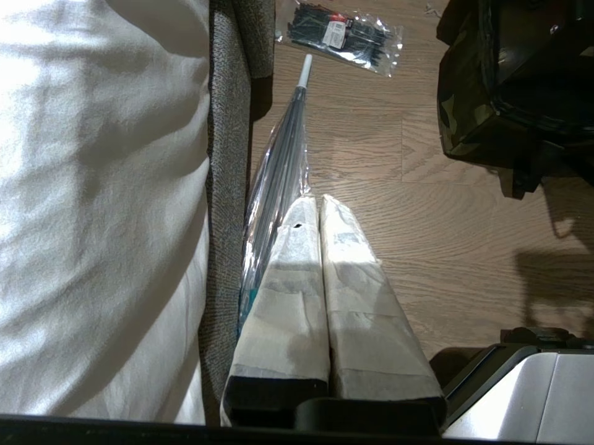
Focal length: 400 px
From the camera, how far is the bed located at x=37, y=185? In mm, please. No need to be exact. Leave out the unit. 148
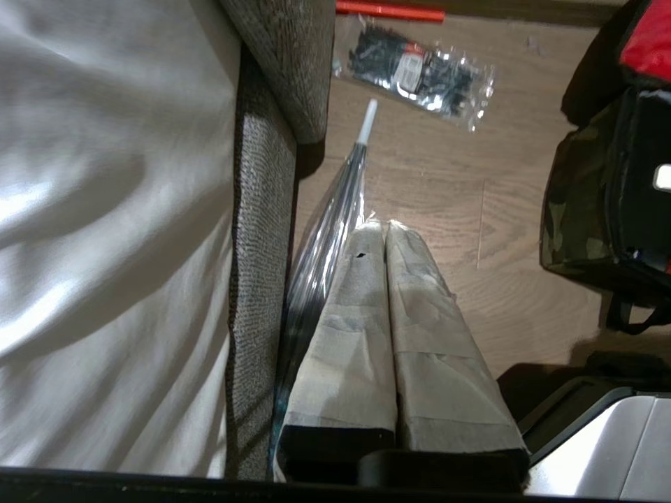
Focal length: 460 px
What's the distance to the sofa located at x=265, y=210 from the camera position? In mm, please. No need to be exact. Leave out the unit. 388
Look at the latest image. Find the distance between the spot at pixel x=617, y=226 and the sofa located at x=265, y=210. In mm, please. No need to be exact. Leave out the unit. 376
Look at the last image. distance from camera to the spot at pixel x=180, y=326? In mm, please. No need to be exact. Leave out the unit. 226
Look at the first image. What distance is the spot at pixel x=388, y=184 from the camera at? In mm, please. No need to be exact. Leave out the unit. 698
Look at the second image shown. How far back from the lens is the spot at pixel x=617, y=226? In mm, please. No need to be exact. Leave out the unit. 482
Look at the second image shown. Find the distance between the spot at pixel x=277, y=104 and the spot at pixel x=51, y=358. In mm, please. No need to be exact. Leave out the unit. 304
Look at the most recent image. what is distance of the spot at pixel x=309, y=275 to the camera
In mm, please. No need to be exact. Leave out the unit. 623
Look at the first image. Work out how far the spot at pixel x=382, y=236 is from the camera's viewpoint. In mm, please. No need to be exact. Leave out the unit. 681
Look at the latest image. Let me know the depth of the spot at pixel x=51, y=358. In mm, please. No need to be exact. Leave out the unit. 144
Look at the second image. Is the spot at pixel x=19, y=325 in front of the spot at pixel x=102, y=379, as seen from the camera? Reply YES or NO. YES
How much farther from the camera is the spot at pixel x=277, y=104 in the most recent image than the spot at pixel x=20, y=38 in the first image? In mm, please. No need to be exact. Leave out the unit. 252
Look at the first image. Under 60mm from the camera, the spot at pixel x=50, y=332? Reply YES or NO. NO
